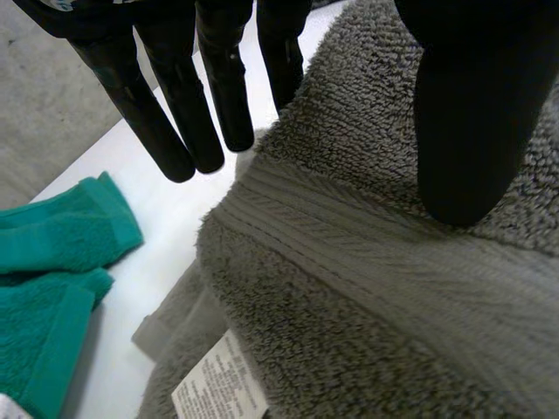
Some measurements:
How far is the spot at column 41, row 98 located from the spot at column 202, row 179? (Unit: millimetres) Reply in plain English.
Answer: Looks like 369 mm.
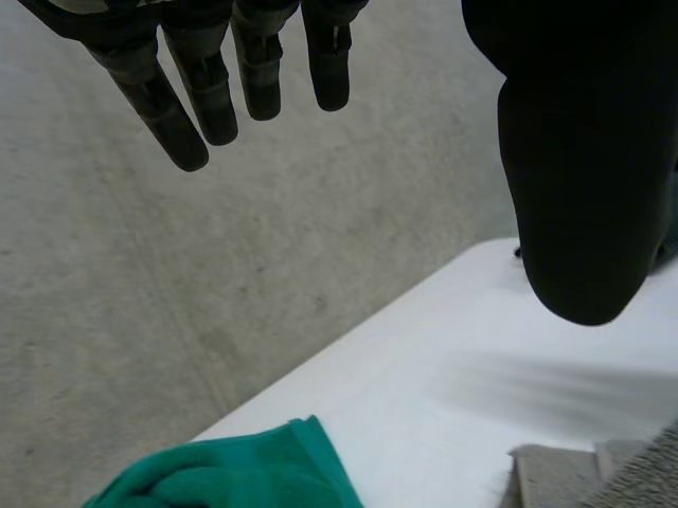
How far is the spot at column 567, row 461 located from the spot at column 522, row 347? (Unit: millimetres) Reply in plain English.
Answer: Looks like 195 mm.
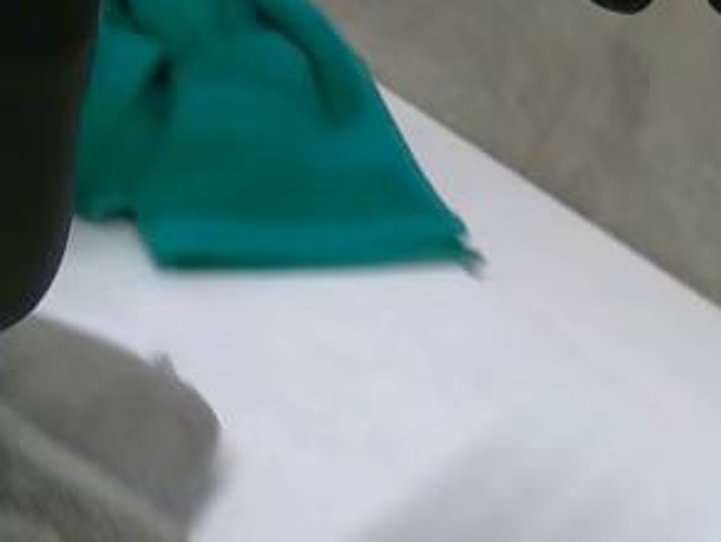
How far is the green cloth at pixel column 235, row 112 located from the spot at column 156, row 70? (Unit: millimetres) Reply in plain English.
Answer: Looks like 41 mm.
